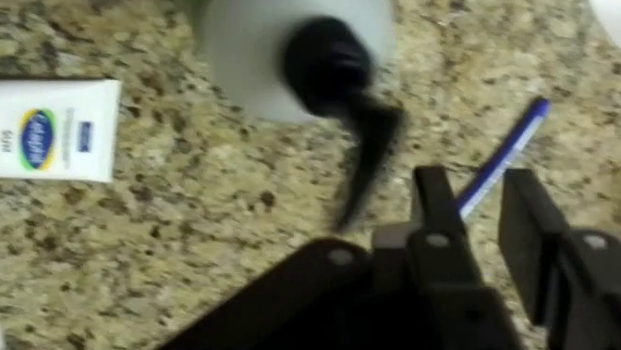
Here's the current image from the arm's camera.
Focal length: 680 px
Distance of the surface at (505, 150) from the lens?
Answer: around 421 mm
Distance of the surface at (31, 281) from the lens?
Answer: around 408 mm
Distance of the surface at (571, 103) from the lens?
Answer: around 412 mm
